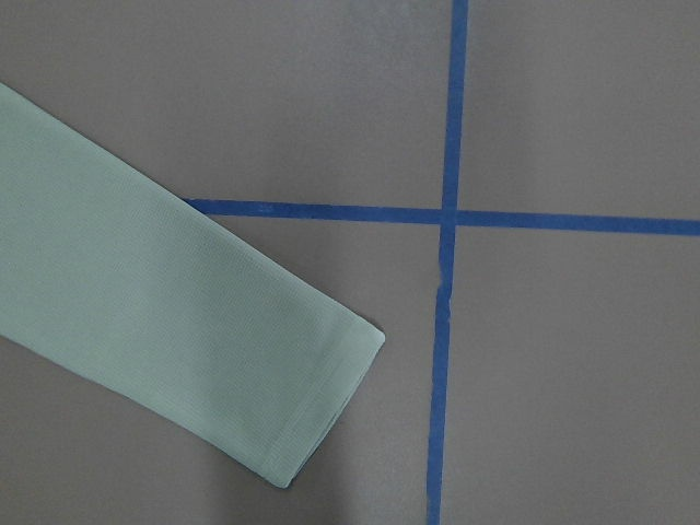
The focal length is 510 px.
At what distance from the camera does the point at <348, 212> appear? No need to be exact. Depth: 33 cm.
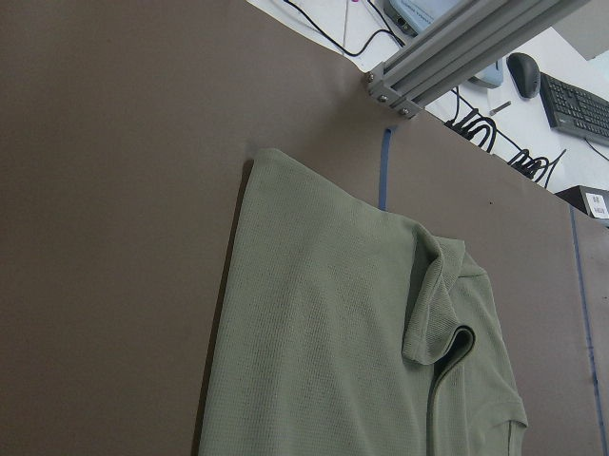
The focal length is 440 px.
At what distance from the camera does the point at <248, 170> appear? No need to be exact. Depth: 37 cm.
